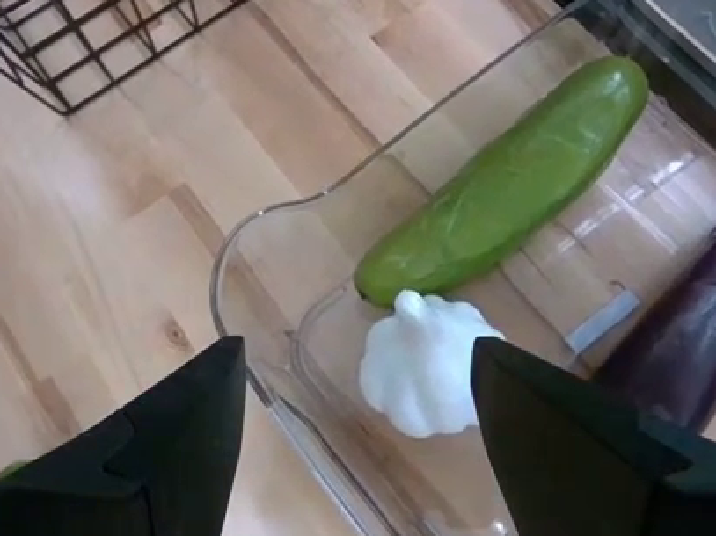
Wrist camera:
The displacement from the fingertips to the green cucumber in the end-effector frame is 69 millimetres to the right, 7 millimetres up and 145 millimetres forward.
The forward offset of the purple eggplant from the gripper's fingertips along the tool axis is 118 millimetres.
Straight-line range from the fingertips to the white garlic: 111 millimetres.
